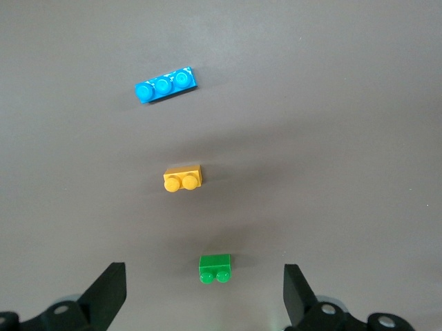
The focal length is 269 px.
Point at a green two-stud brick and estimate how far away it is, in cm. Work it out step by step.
Position in the image: (214, 267)
Edge pixels: (199, 270), (231, 268)
Span in the image = √((231 − 199)² + (270 − 268)²) = 32 px
Physical span ≈ 6.3 cm
Depth = focal length × physical span ÷ span in the image = 269 × 6.3 ÷ 32 = 53.0 cm
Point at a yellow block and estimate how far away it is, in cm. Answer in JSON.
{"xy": [183, 179], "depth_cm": 46.4}
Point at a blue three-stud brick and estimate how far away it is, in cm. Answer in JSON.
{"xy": [165, 85], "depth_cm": 41.6}
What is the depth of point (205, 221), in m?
0.540
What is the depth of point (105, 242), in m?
0.552
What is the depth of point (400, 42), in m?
0.445
